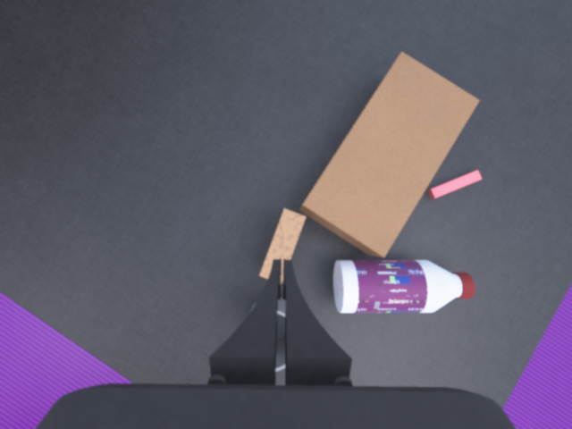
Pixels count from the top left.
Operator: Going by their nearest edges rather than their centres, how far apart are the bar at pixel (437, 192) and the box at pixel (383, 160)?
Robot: 2.2cm
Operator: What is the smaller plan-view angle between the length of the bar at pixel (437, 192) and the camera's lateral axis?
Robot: 22 degrees
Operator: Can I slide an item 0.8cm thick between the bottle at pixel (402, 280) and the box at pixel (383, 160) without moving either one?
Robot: nope
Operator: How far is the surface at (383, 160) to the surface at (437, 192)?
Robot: 10.2cm
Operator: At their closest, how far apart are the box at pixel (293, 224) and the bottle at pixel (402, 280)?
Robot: 5.3cm
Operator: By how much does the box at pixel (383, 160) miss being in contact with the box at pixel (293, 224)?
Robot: 0.8cm
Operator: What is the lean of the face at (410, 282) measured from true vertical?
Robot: 75 degrees
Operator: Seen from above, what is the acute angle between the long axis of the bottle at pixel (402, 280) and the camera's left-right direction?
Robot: 0 degrees
